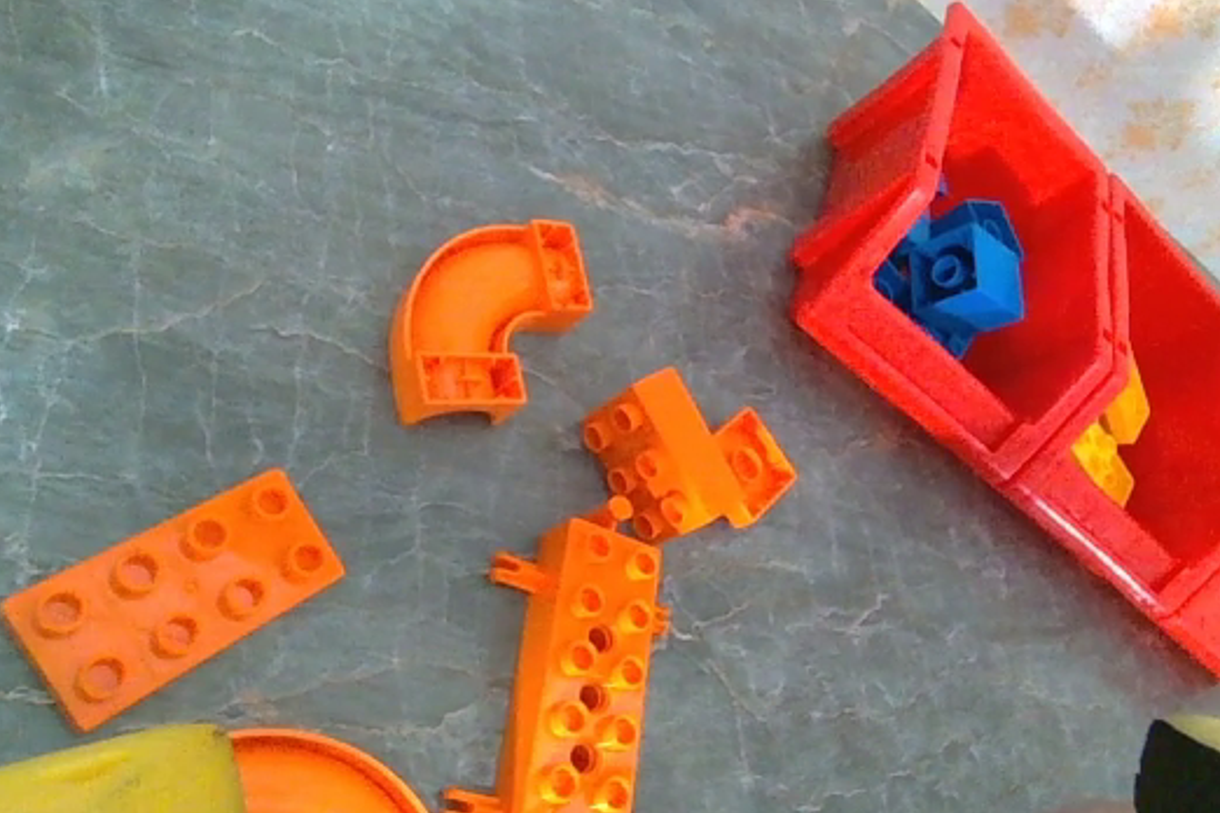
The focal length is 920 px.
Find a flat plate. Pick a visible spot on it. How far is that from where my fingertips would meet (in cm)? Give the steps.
Where the fingertips would meet: pixel (682, 767), depth ≈ 9.4 cm
Flat plate: pixel (171, 596), depth ≈ 20.2 cm
Ahead = object depth − fingertip depth = 20.2 − 9.4 = 10.8 cm
Right of the fingertips ≈ -11.2 cm
Down from the fingertips ≈ 0.3 cm
Distance = √(ahead² + right² + down²) = √(10.8² + (-11.2)² + 0.3²) = 15.6 cm
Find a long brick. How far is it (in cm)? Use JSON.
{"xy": [571, 709], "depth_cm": 24.0}
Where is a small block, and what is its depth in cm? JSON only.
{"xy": [688, 456], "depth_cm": 28.1}
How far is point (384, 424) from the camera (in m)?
0.258
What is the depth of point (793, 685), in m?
0.315
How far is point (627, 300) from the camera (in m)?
0.333
